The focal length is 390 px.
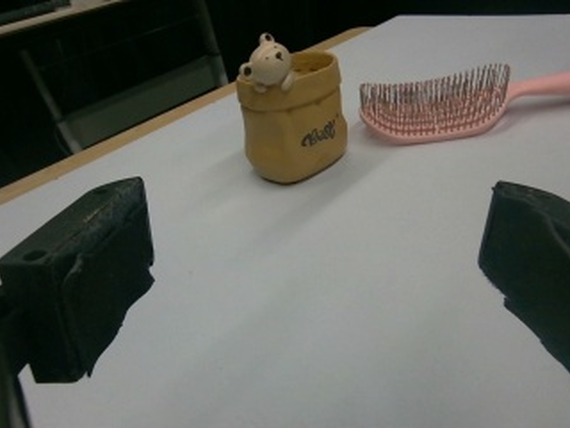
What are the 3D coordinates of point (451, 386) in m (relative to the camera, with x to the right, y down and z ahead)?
(0.068, 0.070, 0.156)

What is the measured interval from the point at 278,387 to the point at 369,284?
72 millimetres

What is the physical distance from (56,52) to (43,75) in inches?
4.20

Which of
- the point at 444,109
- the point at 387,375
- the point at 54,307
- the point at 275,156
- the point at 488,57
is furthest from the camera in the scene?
the point at 488,57

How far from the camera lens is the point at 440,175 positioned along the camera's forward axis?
27.5 cm

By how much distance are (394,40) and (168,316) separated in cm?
52.2

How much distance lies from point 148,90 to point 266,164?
1669 millimetres

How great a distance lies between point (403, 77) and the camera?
0.441 metres

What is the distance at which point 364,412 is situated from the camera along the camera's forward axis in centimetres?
15.4

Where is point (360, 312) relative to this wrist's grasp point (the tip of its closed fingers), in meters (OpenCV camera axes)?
(0.027, 0.048, 0.082)

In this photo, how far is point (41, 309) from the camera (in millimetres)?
68

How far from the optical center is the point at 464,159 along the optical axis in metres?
0.286

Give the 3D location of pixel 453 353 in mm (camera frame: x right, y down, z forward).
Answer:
(73, 61, 167)

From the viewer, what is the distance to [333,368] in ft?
0.565

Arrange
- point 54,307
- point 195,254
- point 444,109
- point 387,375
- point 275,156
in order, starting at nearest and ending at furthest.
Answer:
point 54,307, point 387,375, point 195,254, point 275,156, point 444,109

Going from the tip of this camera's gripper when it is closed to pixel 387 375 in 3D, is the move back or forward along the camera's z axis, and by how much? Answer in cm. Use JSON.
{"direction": "forward", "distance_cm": 5.3}

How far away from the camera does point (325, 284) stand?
0.700ft

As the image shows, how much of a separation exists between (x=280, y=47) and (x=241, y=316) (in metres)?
0.167

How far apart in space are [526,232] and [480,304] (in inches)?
4.70

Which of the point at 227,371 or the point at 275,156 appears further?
the point at 275,156

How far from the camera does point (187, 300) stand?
223mm

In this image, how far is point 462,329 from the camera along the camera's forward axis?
0.577ft

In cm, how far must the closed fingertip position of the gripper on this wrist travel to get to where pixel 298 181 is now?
19.5

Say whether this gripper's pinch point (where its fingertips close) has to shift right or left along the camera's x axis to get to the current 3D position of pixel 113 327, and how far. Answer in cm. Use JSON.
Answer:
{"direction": "left", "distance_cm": 4.8}

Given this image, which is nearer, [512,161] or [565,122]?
[512,161]

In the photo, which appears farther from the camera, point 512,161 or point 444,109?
point 444,109

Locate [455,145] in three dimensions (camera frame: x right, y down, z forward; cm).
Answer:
(13.5, -5.4, 30.5)
